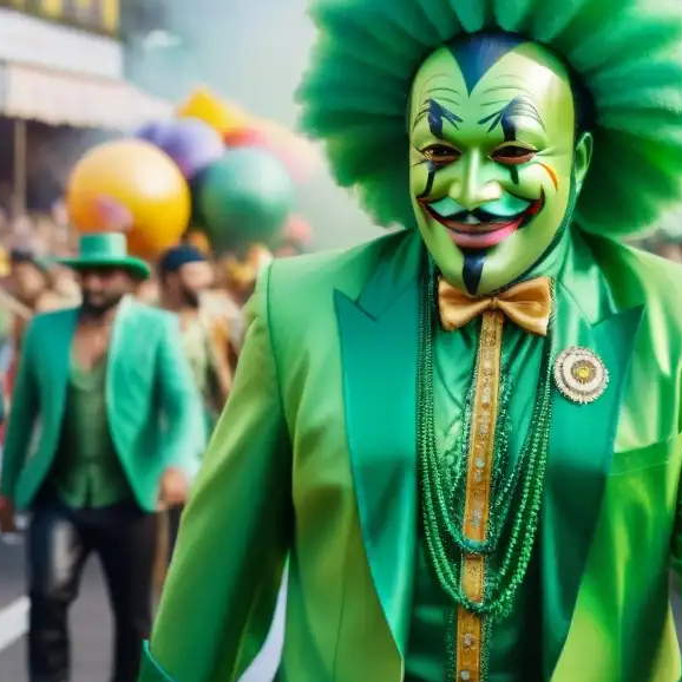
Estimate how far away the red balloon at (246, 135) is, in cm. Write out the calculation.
Edges: (223, 137), (263, 136)
Actual size ≈ 24.0 cm
Apparent size = √((263 - 223)² + (137 - 136)²) = 40 px
Focal length ≈ 1880 px
Depth = focal length · actual size / apparent size = 1880 · 24.0 / 40 = 1128.0 cm
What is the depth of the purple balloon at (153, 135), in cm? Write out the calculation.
Edges: (134, 132), (168, 132)
Actual size ≈ 18.4 cm
Apparent size = 168 - 134 = 34 px
Depth = focal length · actual size / apparent size = 1880 · 18.4 / 34 = 1017.4 cm
